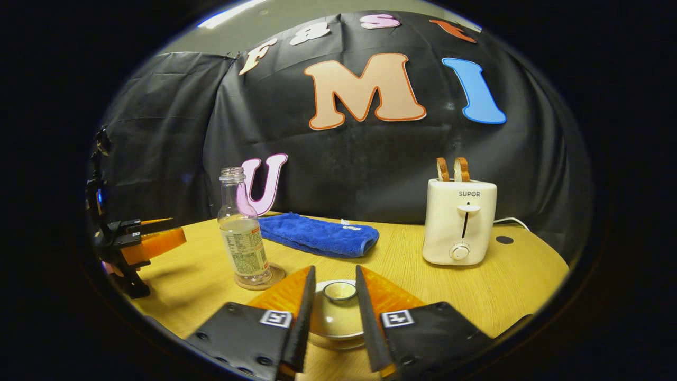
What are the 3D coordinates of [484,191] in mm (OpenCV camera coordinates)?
(243, -6, 207)

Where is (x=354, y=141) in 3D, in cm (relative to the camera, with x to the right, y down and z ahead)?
(5.2, -20.3, 53.9)

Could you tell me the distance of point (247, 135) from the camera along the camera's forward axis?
0.750 metres

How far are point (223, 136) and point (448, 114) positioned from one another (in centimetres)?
109.7

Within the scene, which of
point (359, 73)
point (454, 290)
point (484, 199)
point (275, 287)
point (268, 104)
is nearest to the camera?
point (275, 287)

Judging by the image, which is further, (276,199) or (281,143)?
(276,199)

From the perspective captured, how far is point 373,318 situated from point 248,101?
1.043 m

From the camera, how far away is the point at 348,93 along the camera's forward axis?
47.3 centimetres

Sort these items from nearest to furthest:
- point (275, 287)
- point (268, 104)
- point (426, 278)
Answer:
1. point (275, 287)
2. point (426, 278)
3. point (268, 104)

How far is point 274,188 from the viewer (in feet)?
2.293

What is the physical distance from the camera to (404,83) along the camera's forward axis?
405 millimetres

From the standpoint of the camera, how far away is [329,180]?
2.060 feet

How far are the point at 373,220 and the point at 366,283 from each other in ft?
1.701

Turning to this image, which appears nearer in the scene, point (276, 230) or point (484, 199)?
point (484, 199)

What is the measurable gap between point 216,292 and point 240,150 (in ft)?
2.751

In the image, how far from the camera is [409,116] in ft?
1.453

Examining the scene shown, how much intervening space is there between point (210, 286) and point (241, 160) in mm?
800

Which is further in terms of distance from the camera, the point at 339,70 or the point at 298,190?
the point at 298,190

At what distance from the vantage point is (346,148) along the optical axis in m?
0.560

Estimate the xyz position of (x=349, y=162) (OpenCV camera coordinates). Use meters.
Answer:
(0.036, -0.125, 0.575)

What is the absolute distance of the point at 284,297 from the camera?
0.271 ft

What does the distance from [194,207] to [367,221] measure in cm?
102.0

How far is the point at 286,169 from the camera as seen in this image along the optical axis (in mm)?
697
